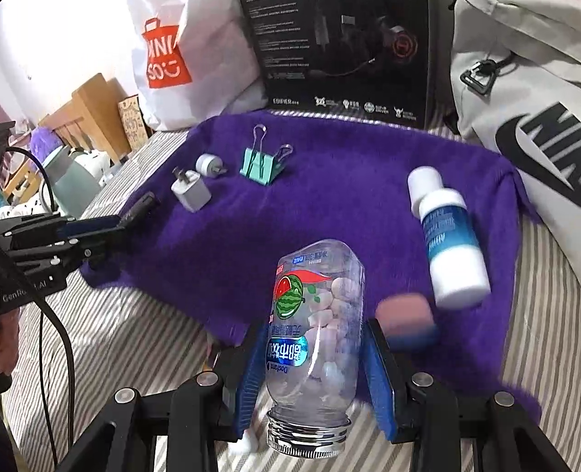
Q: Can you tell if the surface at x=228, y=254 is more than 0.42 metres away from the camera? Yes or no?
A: No.
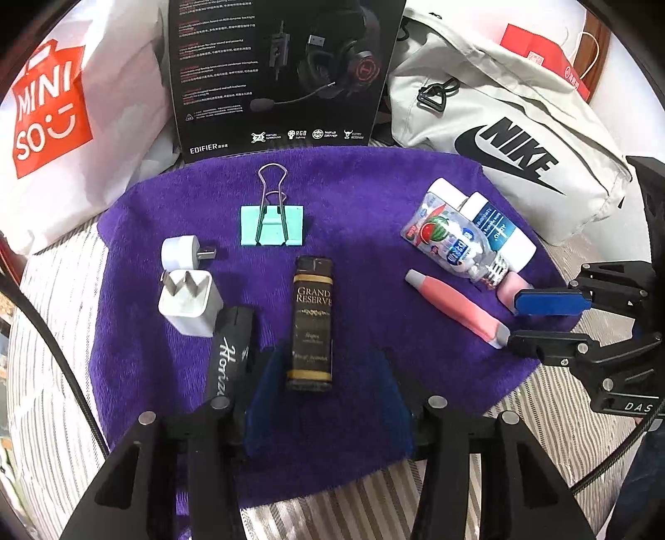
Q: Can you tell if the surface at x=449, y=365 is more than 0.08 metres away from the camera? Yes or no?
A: Yes.
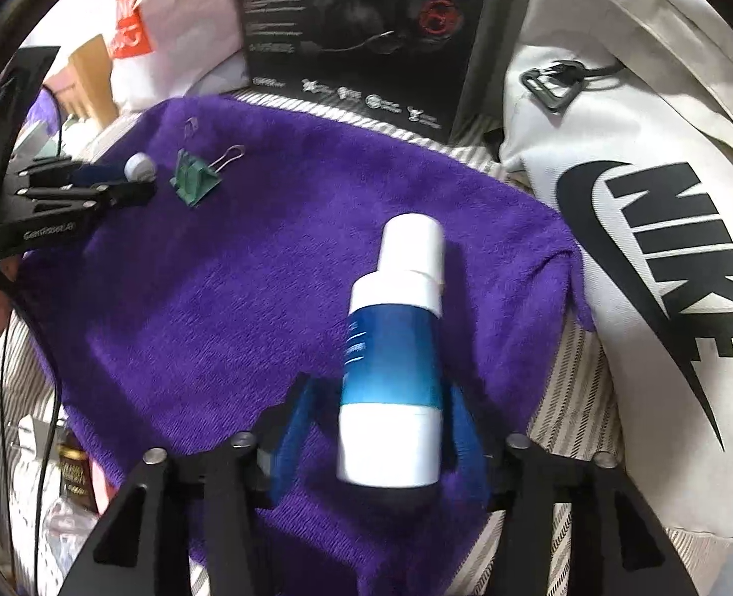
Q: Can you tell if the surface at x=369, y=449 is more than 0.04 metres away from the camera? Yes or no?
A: Yes.
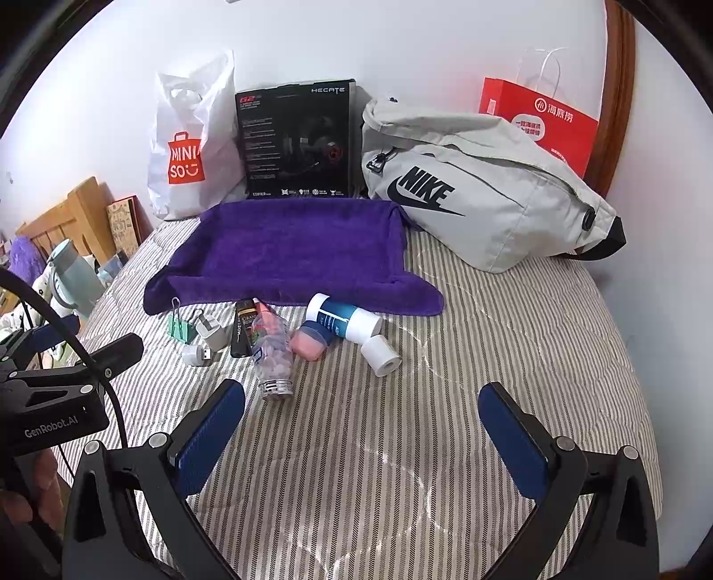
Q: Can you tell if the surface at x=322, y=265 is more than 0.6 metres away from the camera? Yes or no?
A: No.
